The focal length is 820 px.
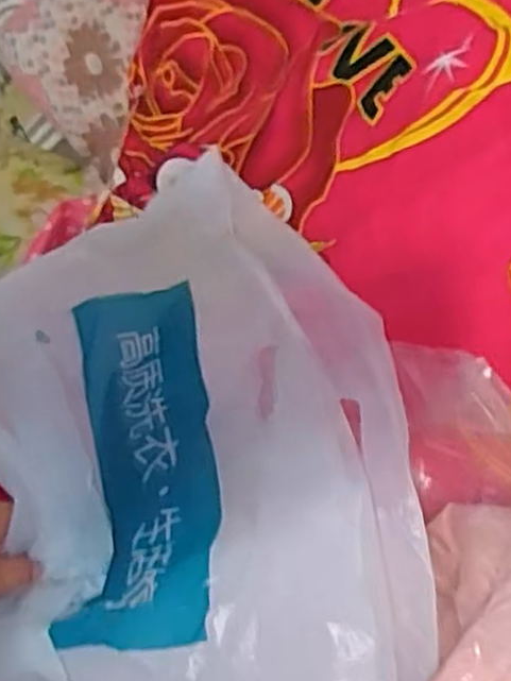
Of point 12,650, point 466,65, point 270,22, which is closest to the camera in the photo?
point 12,650

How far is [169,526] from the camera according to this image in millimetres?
600

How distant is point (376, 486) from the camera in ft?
1.88

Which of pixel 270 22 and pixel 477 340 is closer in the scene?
pixel 477 340

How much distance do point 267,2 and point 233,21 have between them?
0.126ft

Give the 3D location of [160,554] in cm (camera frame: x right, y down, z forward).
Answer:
(-6.6, 15.1, 56.3)

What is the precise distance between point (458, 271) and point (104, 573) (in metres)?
0.35

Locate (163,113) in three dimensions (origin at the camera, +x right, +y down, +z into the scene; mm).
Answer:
(-96, -232, 898)

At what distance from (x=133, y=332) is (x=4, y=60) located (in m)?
0.47

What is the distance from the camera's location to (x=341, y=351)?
2.043 ft

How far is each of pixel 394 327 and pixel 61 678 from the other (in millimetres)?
364

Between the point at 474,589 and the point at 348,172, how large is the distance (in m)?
0.40

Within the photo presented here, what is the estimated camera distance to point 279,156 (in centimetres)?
81.1

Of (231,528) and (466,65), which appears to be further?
(466,65)

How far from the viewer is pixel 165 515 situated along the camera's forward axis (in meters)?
0.61

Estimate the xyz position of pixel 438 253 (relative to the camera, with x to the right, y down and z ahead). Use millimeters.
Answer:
(142, -64, 650)

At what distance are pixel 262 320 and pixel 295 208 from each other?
188 mm

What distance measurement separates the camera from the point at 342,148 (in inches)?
30.75

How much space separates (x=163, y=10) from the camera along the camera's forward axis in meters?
0.88

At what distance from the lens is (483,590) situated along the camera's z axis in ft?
1.79

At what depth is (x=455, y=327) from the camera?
64.9 cm

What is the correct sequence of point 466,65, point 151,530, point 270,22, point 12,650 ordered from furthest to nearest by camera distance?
point 270,22 → point 466,65 → point 151,530 → point 12,650

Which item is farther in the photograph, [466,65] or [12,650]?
[466,65]
